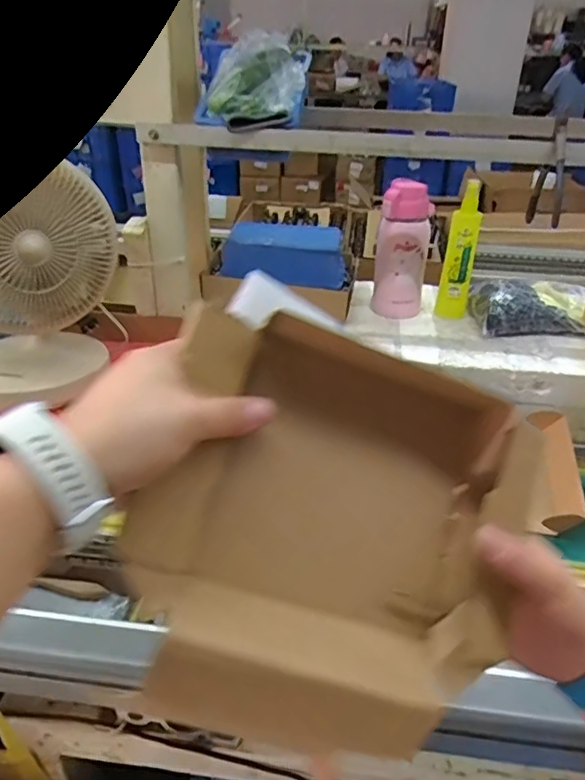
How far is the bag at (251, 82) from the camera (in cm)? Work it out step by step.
Edges: (209, 84), (306, 84)
True size ≈ 12.6 cm
Apparent size = 306 - 209 = 97 px
Focal length ≈ 570 px
Distance from the camera = focal length × true size / apparent size = 570 × 12.6 / 97 = 74.0 cm
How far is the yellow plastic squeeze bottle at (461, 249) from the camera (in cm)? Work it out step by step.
Edges: (475, 179), (448, 319)
True size ≈ 21.9 cm
Apparent size = √((475 - 448)² + (319 - 179)²) = 143 px
Distance from the camera = focal length × true size / apparent size = 570 × 21.9 / 143 = 87.3 cm
